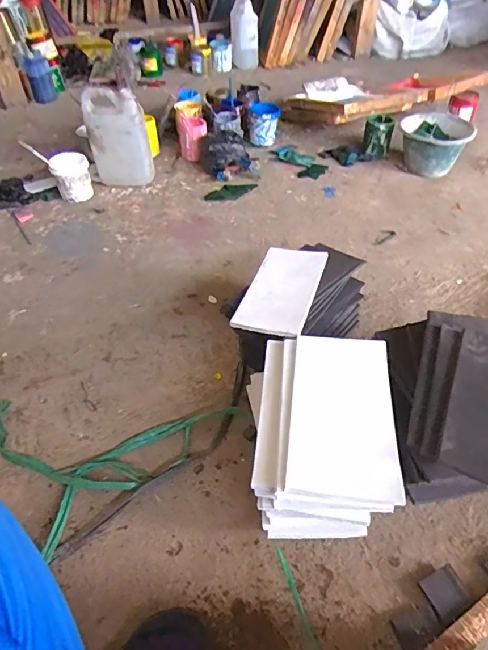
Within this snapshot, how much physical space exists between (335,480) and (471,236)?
101.8cm

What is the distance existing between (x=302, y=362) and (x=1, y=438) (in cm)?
61.9

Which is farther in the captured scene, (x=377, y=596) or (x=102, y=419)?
(x=102, y=419)

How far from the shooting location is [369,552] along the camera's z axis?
75.0 centimetres

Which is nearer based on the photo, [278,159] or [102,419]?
[102,419]

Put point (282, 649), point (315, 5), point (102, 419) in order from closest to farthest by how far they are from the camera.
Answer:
point (282, 649), point (102, 419), point (315, 5)

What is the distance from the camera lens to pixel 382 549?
29.63 inches

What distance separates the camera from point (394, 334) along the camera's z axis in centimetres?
84.7

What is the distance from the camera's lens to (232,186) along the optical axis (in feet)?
5.065

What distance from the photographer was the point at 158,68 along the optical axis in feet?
7.173

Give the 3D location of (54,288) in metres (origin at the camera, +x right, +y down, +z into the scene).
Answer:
(-0.509, -0.098, 1.202)

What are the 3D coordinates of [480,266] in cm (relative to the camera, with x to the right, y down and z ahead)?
(65.5, -16.1, 123.9)

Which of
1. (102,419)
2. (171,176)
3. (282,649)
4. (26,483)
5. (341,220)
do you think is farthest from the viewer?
(171,176)

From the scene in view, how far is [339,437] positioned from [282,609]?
0.285 m

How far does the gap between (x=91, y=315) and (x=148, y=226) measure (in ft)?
1.255

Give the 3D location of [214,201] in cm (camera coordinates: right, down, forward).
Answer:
(-9.9, -41.2, 149.8)

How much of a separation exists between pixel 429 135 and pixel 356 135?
30.6 cm

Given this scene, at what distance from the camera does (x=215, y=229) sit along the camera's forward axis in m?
1.388

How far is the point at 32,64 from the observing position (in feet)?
6.119

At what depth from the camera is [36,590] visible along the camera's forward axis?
1.411 feet

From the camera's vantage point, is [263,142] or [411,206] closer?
[411,206]

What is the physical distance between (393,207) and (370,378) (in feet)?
2.935

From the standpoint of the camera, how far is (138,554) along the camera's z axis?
0.763 meters
